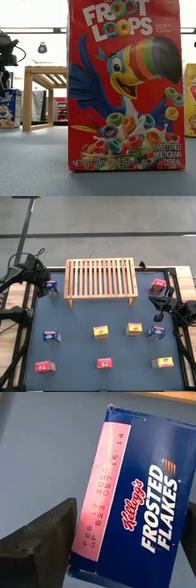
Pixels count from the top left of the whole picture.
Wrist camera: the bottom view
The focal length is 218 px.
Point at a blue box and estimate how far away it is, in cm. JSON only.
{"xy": [138, 513], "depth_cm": 8.4}
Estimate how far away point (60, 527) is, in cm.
7.9
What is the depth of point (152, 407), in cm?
21.6
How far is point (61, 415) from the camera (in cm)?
22.5
